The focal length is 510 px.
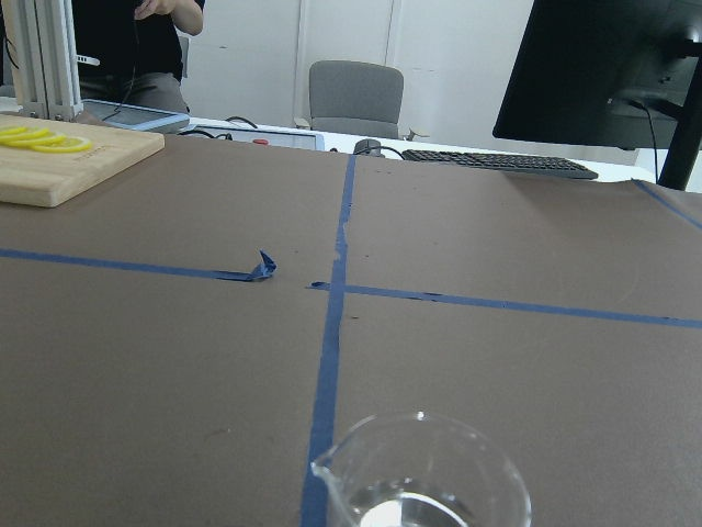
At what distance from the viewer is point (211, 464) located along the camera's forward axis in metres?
0.199

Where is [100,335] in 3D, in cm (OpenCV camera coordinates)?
(-13.3, 3.9, 26.7)

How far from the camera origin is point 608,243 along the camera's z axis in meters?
0.489

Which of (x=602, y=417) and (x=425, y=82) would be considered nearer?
(x=602, y=417)

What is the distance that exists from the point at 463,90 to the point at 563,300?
2358 millimetres

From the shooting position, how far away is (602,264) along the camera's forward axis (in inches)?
17.33

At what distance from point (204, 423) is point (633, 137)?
33.51 inches

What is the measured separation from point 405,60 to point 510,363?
94.62 inches

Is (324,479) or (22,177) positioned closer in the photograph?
(324,479)

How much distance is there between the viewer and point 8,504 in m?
0.174

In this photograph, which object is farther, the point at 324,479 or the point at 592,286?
the point at 592,286

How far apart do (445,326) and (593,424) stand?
99 mm

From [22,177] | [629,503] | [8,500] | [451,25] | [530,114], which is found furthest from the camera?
[451,25]

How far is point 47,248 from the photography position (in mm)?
350

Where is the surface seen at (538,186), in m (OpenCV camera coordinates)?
(0.243, -0.099, 0.665)

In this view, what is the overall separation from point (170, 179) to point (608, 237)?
0.446 metres

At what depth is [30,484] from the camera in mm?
182

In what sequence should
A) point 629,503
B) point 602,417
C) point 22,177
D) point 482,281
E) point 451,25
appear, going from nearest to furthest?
point 629,503 → point 602,417 → point 482,281 → point 22,177 → point 451,25

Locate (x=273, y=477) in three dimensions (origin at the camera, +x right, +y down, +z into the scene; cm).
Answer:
(-3.1, 8.4, 19.7)

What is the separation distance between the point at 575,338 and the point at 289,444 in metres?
0.200

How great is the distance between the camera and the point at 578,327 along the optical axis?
0.332 m

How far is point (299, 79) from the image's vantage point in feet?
8.133

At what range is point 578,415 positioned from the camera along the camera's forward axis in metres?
0.251
